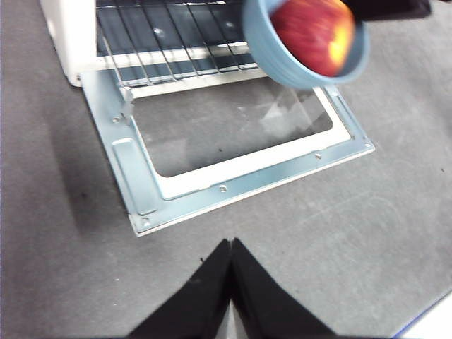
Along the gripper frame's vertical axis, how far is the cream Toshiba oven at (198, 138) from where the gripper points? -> down by 0.9 inches
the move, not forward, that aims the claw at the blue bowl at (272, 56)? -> right by 1.4 inches / up by 2.6 inches
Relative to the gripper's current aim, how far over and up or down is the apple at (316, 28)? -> right by 3.0 inches / up by 3.5 inches
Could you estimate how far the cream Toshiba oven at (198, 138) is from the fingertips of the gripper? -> 10.1 inches
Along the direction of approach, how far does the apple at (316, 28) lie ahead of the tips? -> 8.5 inches
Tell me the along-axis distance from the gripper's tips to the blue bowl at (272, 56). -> 8.2 inches
